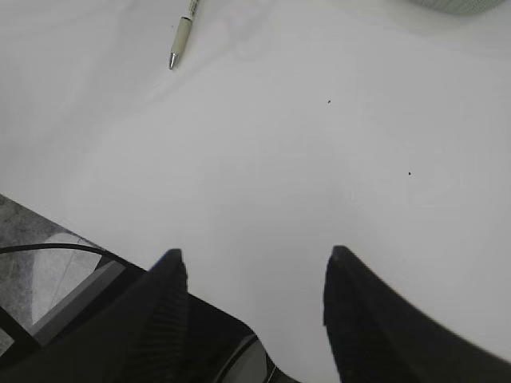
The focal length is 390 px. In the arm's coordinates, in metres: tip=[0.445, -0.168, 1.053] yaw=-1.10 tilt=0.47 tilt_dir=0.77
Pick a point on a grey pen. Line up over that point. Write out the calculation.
Grey pen: at (185, 23)
Where the gripper would land: (288, 208)
Gap right in the picture ≈ -0.107 m
Gap up in the picture ≈ 0.194 m
Picture right, in the arm's axes = (cos(yaw), sin(yaw)) = (cos(-1.10), sin(-1.10)) = (0.454, -0.891)
Picture up, in the arm's axes = (-sin(yaw), cos(yaw)) = (0.891, 0.454)
Move = gap right · picture right + gap up · picture up = -0.107 · (0.454, -0.891) + 0.194 · (0.891, 0.454) = (0.124, 0.183) m
Target = tip + move = (0.445, -0.168) + (0.124, 0.183) = (0.569, 0.015) m
Distance to move = √(0.124² + 0.183²) = 0.221 m
Already lined up (within 0.02 m)? 0.221 ≥ 0.02, so no
